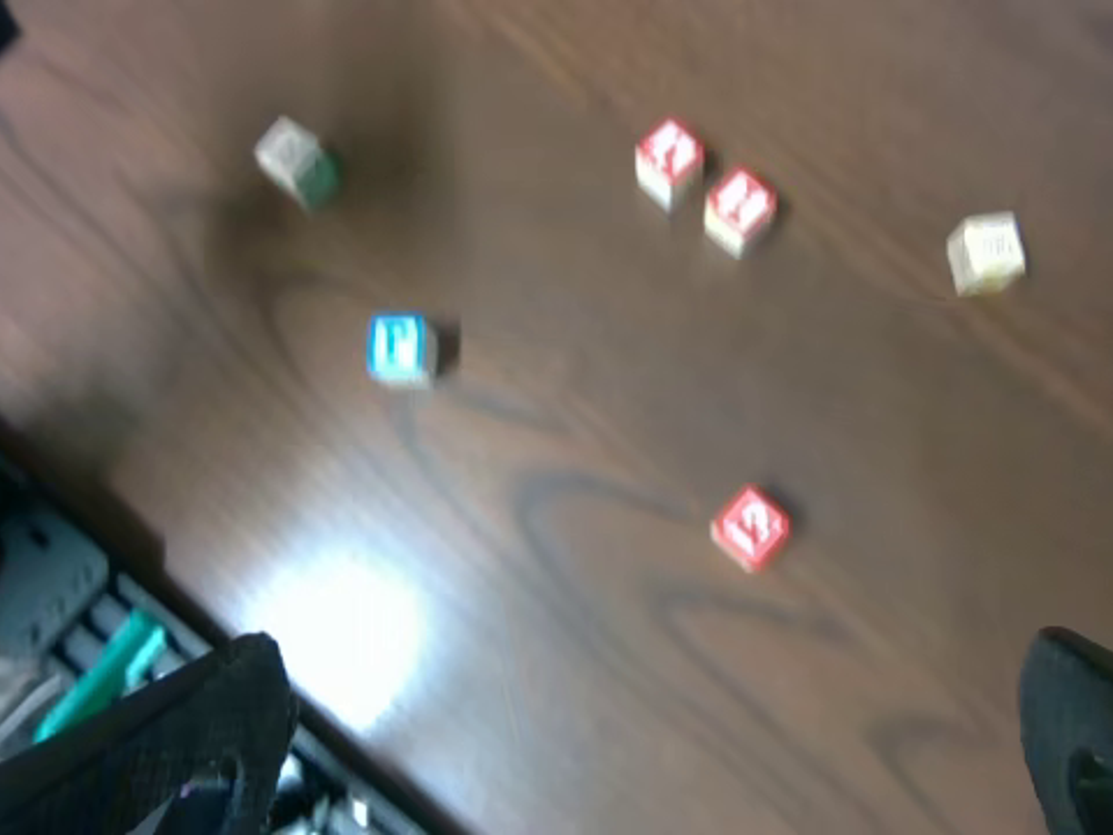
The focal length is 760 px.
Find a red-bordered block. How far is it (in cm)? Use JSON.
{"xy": [673, 151], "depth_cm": 44.3}
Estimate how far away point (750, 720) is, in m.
0.400
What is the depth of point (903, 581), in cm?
41.5
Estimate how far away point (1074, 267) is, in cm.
45.5
